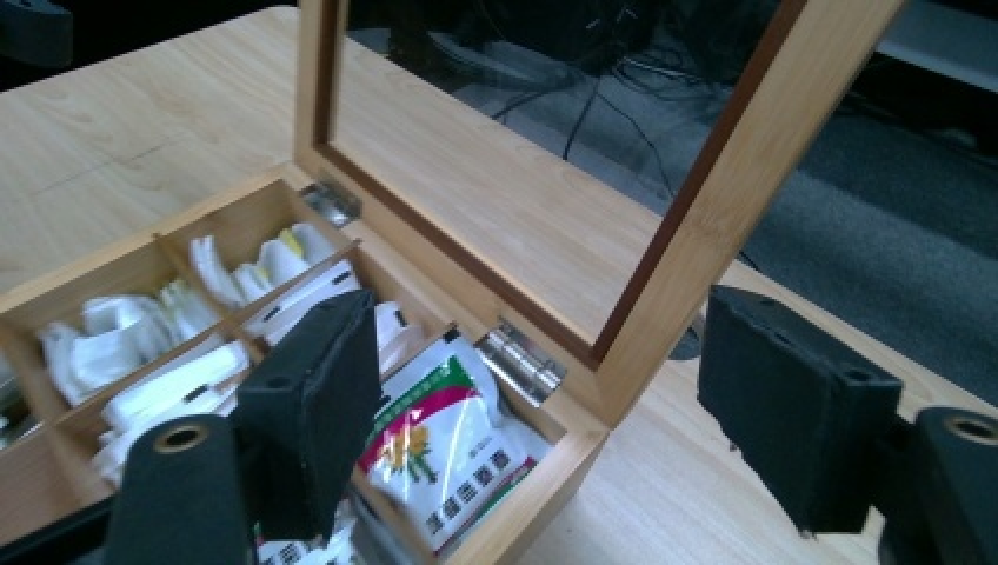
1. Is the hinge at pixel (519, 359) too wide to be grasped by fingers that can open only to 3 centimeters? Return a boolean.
False
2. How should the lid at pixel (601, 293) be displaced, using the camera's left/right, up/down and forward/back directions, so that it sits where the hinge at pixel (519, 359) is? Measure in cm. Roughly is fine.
Left: 3 centimeters, then down: 3 centimeters, then forward: 1 centimeter.
